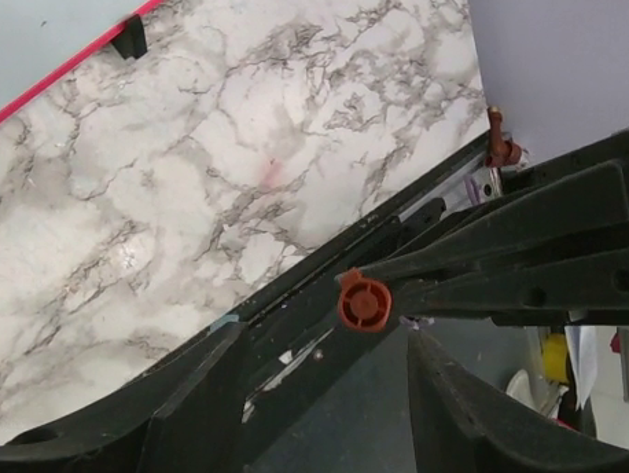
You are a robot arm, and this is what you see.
Say the depth of the spot at pixel (x=398, y=242).
A) 142.7 cm B) 67.7 cm
Answer: B
Say the depth of the spot at pixel (x=335, y=21).
A) 20.2 cm B) 11.9 cm C) 58.7 cm D) 34.5 cm
Answer: C
Say the depth of the spot at pixel (x=433, y=380).
A) 18.0 cm B) 56.2 cm C) 31.8 cm D) 10.2 cm
Answer: D
Say the depth of the spot at pixel (x=330, y=281).
A) 60.0 cm B) 116.8 cm
Answer: A
Say the depth of the spot at pixel (x=72, y=360).
A) 29.1 cm B) 41.6 cm
Answer: B
Say the depth of the spot at pixel (x=246, y=319).
A) 94.5 cm B) 53.1 cm C) 29.9 cm
Answer: B
